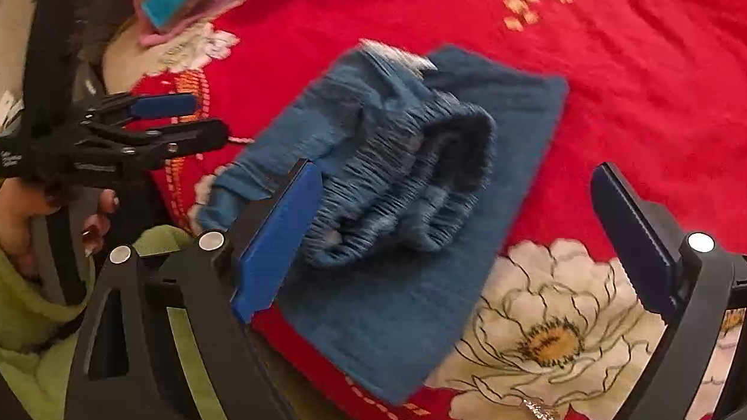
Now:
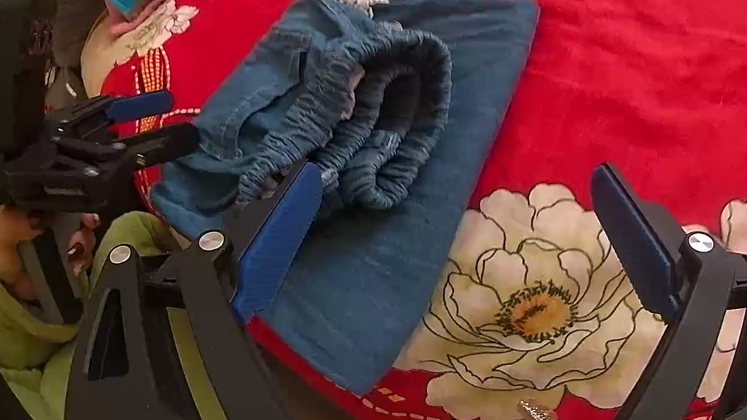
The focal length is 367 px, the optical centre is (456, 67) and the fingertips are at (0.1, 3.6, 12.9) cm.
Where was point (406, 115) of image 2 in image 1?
[453, 174]
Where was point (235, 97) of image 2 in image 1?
[291, 139]
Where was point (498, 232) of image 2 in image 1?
[523, 276]
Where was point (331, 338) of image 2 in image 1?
[372, 356]
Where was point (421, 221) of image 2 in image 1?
[460, 263]
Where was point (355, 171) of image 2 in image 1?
[409, 219]
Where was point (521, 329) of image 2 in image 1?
[536, 355]
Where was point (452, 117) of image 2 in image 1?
[492, 179]
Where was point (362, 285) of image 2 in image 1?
[405, 314]
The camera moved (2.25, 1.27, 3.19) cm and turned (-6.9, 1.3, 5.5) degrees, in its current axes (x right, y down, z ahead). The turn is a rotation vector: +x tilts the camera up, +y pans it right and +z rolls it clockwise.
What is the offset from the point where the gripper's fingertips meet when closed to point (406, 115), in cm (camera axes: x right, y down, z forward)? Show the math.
In image 1: (453, 174)
Lens distortion: small
Corrected for the turn = (453, 174) rotated by (6.9, -1.3, -5.5) degrees = (453, 128)
Parallax in x = 453 - 406 = 47 px
Pixels from centre = 453 - 456 = -3 px
Depth = (focal length * move right - pixels from centre * move ahead) / parallax = (367 * 2.25 - (-3) * 3.19) / 47 = (825.75 - (-9.57)) / 47 = 835.32 / 47 = 17.8 cm
Right of the camera = (x - centre x) * depth / focal length = (406 - 456) * 17.8 / 367 = -2.4 cm
Down from the camera = (y - centre y) * depth / focal length = (115 - 67) * 17.8 / 367 = 2.3 cm
Offset = (right, down, depth) - fingertips = (-2.4, 2.3, 17.8) - (0.1, 3.6, 12.9) = (-2.5, -1.3, 4.9) cm
Between the fingers? no
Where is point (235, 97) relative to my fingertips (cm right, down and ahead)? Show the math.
In image 1: (291, 139)
Lens distortion: too large to triangulate
Depth ~ 18.7 cm
Right of the camera ~ -13.0 cm
Down from the camera ~ 1.8 cm
Offset = (right, down, depth) - fingertips = (-13.0, 1.8, 18.7) - (0.1, 3.6, 12.9) = (-13.1, -1.8, 5.8) cm
Between the fingers? no
